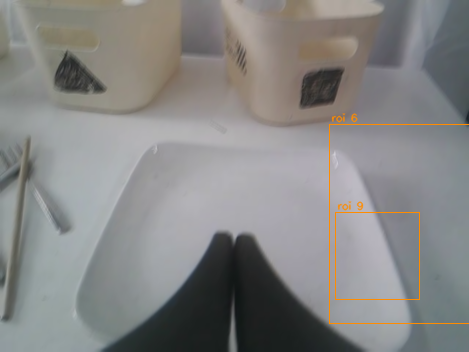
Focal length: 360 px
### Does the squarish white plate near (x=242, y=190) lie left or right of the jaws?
Easy: right.

